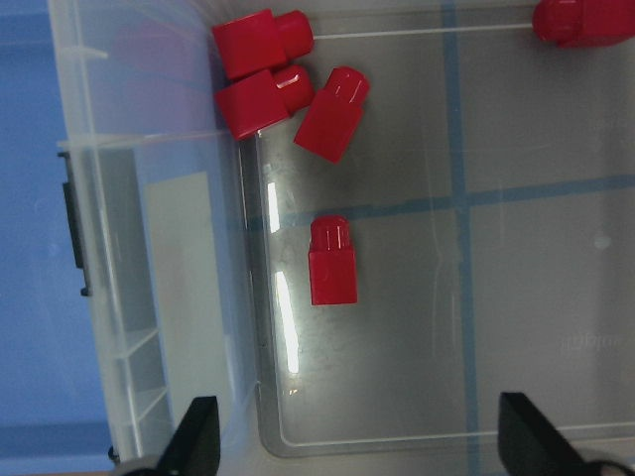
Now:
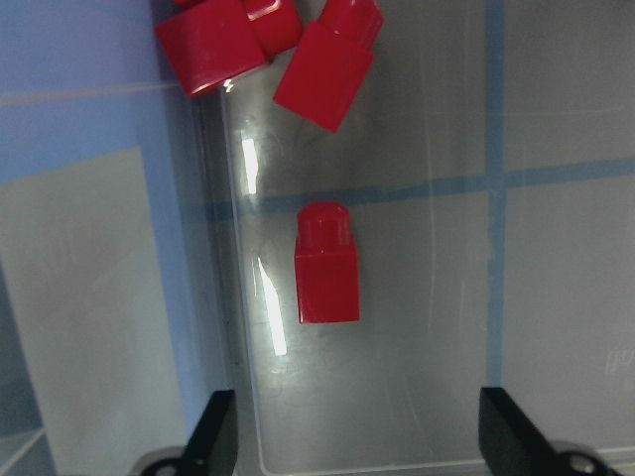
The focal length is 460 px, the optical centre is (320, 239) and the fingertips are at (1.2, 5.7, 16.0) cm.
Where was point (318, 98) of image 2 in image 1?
[325, 140]
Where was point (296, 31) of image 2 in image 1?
[309, 95]
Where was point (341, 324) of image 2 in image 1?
[344, 308]
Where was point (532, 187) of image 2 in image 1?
[489, 205]
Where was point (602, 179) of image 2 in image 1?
[543, 199]
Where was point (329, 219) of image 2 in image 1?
[334, 227]
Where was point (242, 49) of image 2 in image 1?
[272, 107]
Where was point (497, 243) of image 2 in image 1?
[465, 249]
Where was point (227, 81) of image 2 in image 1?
[260, 130]
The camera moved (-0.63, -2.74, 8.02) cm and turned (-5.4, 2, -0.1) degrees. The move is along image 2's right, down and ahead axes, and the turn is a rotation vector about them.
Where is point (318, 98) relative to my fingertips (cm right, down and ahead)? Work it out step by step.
In image 1: (325, 140)
Lens distortion: small
Without the rotation = (325, 140) rotated by (5.4, -2, 0.1) degrees = (309, 94)
Disparity in x = 309 - 318 = -9 px, too small to triangulate
Depth: about 19.8 cm
Right of the camera = (x - centre x) * depth / focal length = (318 - 320) * 19.8 / 460 = -0.1 cm
Down from the camera = (y - centre y) * depth / focal length = (98 - 239) * 19.8 / 460 = -6.1 cm
From the fingertips = (right, down, depth) - fingertips = (-0.1, -6.1, 19.8) - (1.2, 5.7, 16.0) = (-1.3, -11.8, 3.8) cm
Would closing now pinch that exact spot? no
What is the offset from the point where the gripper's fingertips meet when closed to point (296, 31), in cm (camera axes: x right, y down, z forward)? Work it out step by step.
In image 1: (309, 95)
Lens distortion: small
Without the rotation = (309, 95) rotated by (5.4, -2, 0.1) degrees = (293, 46)
Disparity in y = 46 - 31 = 15 px
Pixels from centre = 46 - 239 = -193 px
Depth = (focal length * move down - pixels from centre * move ahead) / disparity = (460 * (-2.74) - (-193) * 8.02) / 15 = (-1260.4 - (-1547.86)) / 15 = 287.46 / 15 = 19.2 cm
Right of the camera = (x - centre x) * depth / focal length = (296 - 320) * 19.2 / 460 = -1.0 cm
Down from the camera = (y - centre y) * depth / focal length = (31 - 239) * 19.2 / 460 = -8.7 cm
From the fingertips = (right, down, depth) - fingertips = (-1.0, -8.7, 19.2) - (1.2, 5.7, 16.0) = (-2.2, -14.4, 3.2) cm
Would closing now pinch that exact spot? no
